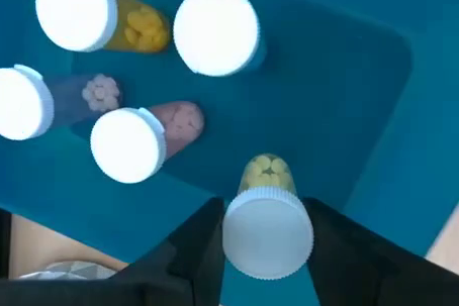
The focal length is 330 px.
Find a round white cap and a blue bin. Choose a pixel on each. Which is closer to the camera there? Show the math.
Round white cap: at (76, 5), depth ≈ 10.2 cm
Blue bin: at (381, 97), depth ≈ 15.2 cm
Depths: 10.2 < 15.2
Answer: round white cap
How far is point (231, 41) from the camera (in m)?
0.10
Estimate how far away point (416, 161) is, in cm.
12.8
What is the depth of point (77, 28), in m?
0.10
